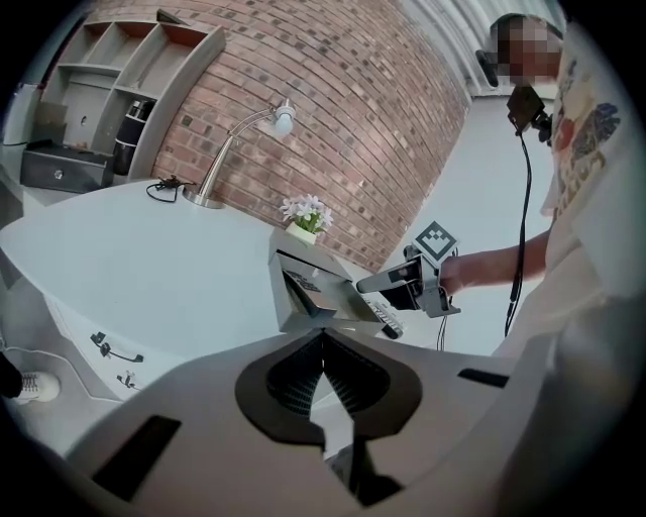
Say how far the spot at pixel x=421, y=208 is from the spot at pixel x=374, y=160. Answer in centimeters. 54 centimeters
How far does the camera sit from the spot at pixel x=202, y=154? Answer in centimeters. 43 centimeters.
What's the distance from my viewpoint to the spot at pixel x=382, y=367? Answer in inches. Looks like 2 inches.
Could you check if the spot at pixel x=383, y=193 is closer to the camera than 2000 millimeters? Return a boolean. true
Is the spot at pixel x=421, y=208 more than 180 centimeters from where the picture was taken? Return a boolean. false
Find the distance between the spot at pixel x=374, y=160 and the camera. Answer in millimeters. Approximately 687 millimeters.
